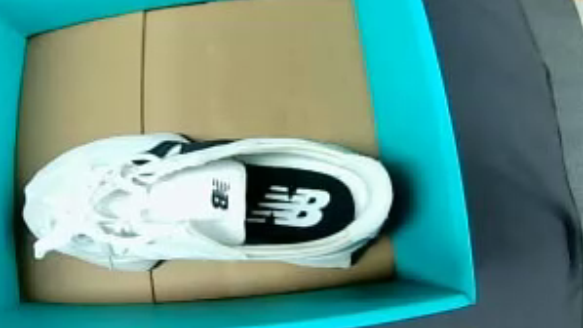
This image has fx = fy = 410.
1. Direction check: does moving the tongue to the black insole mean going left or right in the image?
right
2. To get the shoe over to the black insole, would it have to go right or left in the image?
right
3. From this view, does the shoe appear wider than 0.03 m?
yes
